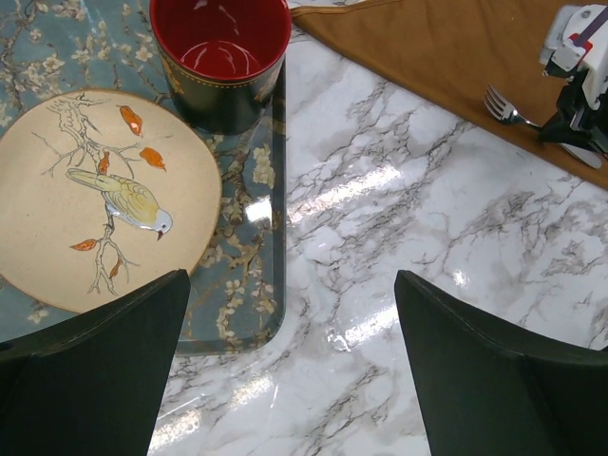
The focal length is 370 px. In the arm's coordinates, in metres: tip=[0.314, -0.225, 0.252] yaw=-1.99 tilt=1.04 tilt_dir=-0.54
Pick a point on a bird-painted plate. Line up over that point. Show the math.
Bird-painted plate: at (110, 184)
Where the gripper would land: (255, 285)
Offset right in the picture ≈ -0.138 m
Offset up in the picture ≈ 0.093 m
Picture right, in the arm's axes = (cos(yaw), sin(yaw)) = (cos(-1.99), sin(-1.99)) = (-0.407, -0.913)
Picture up, in the arm's axes = (-sin(yaw), cos(yaw)) = (0.913, -0.407)
Move = offset right × picture right + offset up × picture up = -0.138 × (-0.407, -0.913) + 0.093 × (0.913, -0.407) = (0.141, 0.088) m
New position = tip + move = (0.314, -0.225) + (0.141, 0.088) = (0.455, -0.137) m
Distance to move = √(0.141² + 0.088²) = 0.166 m
Lined up before the move (within 0.02 m)? 0.166 ≥ 0.02, so no
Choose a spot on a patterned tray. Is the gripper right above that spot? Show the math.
Patterned tray: at (60, 47)
Where the gripper would land: (255, 285)
Offset right in the picture ≈ -0.196 m
Offset up in the picture ≈ 0.231 m
Picture right, in the arm's axes = (cos(yaw), sin(yaw)) = (cos(-1.99), sin(-1.99)) = (-0.407, -0.913)
Picture up, in the arm's axes = (-sin(yaw), cos(yaw)) = (0.913, -0.407)
Move = offset right × picture right + offset up × picture up = -0.196 × (-0.407, -0.913) + 0.231 × (0.913, -0.407) = (0.291, 0.085) m
New position = tip + move = (0.314, -0.225) + (0.291, 0.085) = (0.605, -0.140) m
Distance to move = √(0.291² + 0.085²) = 0.303 m
Lined up (within 0.02 m)? 0.303 ≥ 0.02, so no
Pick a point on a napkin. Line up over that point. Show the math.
Napkin: at (442, 49)
Where the gripper would land: (255, 285)
Offset right in the picture ≈ 0.219 m
Offset up in the picture ≈ 0.283 m
Picture right, in the arm's axes = (cos(yaw), sin(yaw)) = (cos(-1.99), sin(-1.99)) = (-0.407, -0.913)
Picture up, in the arm's axes = (-sin(yaw), cos(yaw)) = (0.913, -0.407)
Move = offset right × picture right + offset up × picture up = 0.219 × (-0.407, -0.913) + 0.283 × (0.913, -0.407) = (0.169, -0.315) m
New position = tip + move = (0.314, -0.225) + (0.169, -0.315) = (0.483, -0.540) m
Distance to move = √(0.169² + (-0.315)²) = 0.357 m
Lined up before the move (within 0.02 m)? 0.357 ≥ 0.02, so no
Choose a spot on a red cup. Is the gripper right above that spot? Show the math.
Red cup: at (222, 47)
Where the gripper would land: (255, 285)
Offset right in the picture ≈ -0.039 m
Offset up in the picture ≈ 0.235 m
Picture right, in the arm's axes = (cos(yaw), sin(yaw)) = (cos(-1.99), sin(-1.99)) = (-0.407, -0.913)
Picture up, in the arm's axes = (-sin(yaw), cos(yaw)) = (0.913, -0.407)
Move = offset right × picture right + offset up × picture up = -0.039 × (-0.407, -0.913) + 0.235 × (0.913, -0.407) = (0.230, -0.060) m
New position = tip + move = (0.314, -0.225) + (0.230, -0.060) = (0.544, -0.285) m
Distance to move = √(0.230² + (-0.060)²) = 0.238 m
Lined up (within 0.02 m)? 0.238 ≥ 0.02, so no
